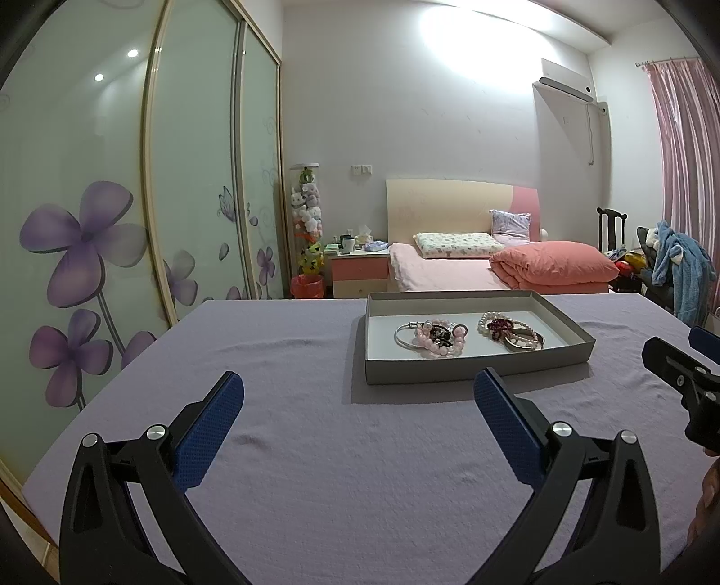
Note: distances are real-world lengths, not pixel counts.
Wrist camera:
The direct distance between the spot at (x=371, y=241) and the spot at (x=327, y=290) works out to fifty-four centimetres.
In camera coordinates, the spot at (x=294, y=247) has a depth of two hundred thirty-eight centimetres.
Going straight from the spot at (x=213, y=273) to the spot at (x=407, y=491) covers one hundred thirty centimetres.
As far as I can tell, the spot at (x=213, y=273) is one hundred twenty-one centimetres from the camera.
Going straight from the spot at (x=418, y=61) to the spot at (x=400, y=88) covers thirty-six centimetres.
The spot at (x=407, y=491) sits seventeen centimetres from the camera.
